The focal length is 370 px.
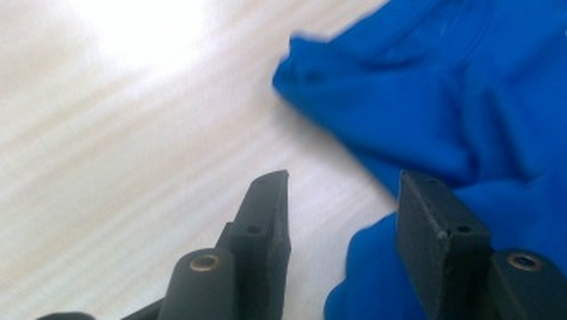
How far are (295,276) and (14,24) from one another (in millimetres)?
181

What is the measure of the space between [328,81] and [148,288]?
0.107m

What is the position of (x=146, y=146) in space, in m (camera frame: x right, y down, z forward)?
(-0.056, -0.006, 0.158)

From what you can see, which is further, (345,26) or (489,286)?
(345,26)

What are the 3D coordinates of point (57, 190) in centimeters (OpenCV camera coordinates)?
(-8.7, 1.2, 14.9)

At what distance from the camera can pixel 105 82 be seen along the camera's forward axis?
17.3 cm

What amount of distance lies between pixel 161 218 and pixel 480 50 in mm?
163

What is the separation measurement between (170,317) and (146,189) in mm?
102

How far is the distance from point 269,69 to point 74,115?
0.087 metres

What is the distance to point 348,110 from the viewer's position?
0.151 m

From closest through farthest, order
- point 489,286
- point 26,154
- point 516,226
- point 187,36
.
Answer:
point 489,286 → point 516,226 → point 26,154 → point 187,36

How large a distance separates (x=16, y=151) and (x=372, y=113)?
14.5 centimetres

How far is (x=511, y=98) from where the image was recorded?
16.0cm

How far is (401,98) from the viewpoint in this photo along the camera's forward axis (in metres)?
0.158

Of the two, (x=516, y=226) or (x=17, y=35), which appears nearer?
(x=516, y=226)

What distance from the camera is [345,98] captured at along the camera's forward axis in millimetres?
154

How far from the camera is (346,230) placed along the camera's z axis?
0.456ft

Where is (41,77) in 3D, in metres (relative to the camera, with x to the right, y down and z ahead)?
(-0.108, -0.037, 0.175)

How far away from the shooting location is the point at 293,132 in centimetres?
15.9

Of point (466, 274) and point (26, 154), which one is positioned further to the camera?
point (26, 154)

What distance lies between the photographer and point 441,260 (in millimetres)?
71

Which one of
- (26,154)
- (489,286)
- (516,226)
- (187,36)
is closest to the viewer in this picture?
(489,286)

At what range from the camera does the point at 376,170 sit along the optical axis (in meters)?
0.141
